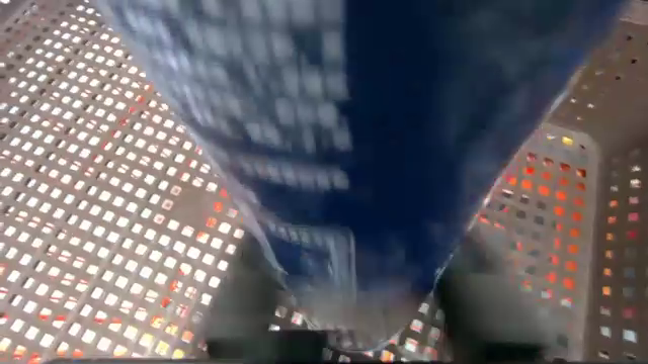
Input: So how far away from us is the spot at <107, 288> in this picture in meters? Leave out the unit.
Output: 0.204
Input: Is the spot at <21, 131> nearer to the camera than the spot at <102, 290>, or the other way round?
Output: spot at <102, 290>
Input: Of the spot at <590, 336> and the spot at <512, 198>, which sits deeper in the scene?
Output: spot at <512, 198>
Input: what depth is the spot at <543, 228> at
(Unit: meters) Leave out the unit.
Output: 0.214
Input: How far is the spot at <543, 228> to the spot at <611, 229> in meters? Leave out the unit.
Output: 0.036
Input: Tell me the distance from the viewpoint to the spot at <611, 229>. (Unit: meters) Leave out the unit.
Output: 0.203
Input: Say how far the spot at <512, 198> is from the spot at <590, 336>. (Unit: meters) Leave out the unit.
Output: 0.087
